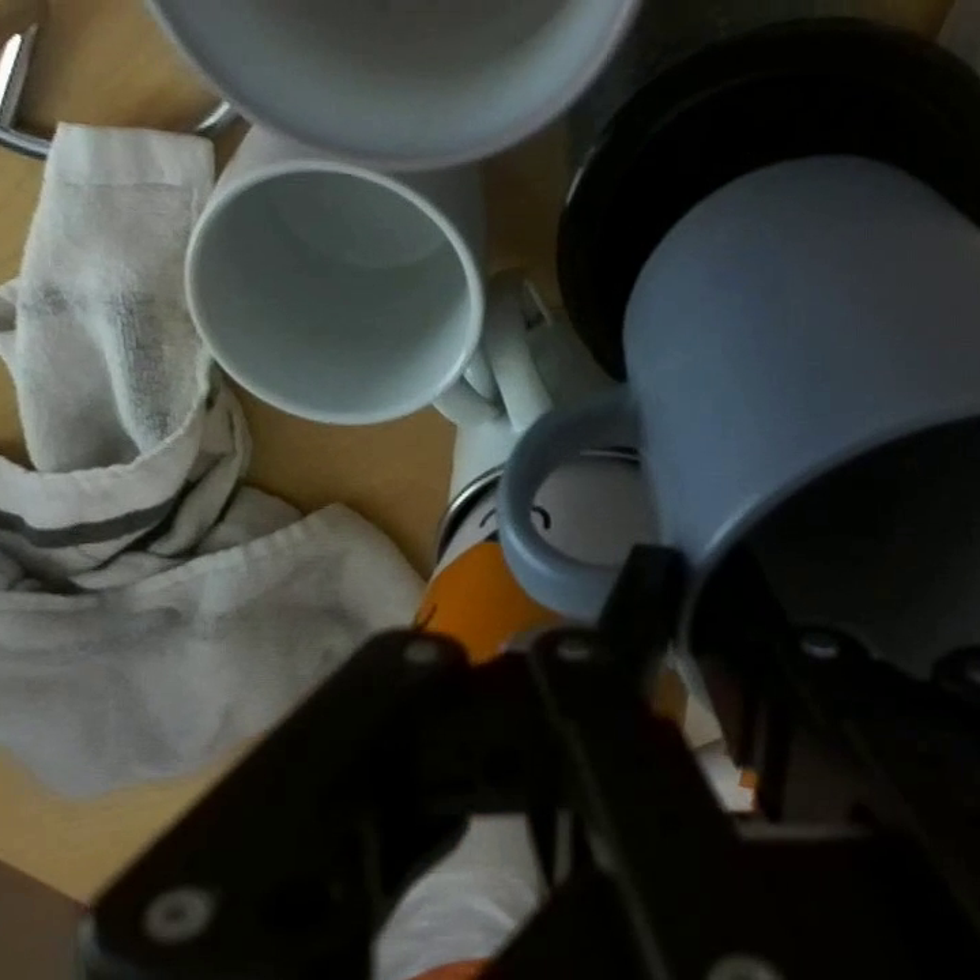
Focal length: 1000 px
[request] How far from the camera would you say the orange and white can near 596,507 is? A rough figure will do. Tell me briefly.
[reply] Estimated at 275 mm.
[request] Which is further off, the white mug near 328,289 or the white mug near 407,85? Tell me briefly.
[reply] The white mug near 328,289 sits farther back.
